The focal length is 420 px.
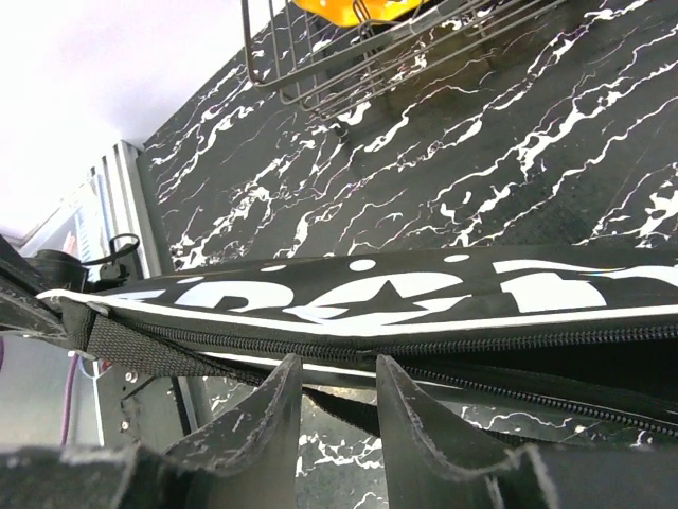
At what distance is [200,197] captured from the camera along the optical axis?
1.628 feet

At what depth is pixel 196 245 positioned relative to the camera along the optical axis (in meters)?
0.481

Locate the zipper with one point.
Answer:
(476, 346)

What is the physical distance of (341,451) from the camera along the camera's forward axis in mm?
348

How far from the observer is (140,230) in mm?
520

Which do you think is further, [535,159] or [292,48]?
[292,48]

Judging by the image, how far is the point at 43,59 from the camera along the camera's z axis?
0.494 meters

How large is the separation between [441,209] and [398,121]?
99mm

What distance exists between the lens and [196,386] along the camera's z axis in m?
0.433

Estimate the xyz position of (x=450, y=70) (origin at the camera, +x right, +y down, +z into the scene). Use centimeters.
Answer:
(9.6, -16.8, 36.9)

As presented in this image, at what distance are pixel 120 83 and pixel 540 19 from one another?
20.16 inches

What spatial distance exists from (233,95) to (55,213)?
0.366 meters

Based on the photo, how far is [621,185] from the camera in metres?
0.287

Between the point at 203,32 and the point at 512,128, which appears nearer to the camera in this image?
the point at 512,128

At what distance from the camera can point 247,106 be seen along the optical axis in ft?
1.601

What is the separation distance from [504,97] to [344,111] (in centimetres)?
15.2

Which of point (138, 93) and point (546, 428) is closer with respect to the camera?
point (546, 428)

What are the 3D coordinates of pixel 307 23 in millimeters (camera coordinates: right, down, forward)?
(-40, -264, 463)
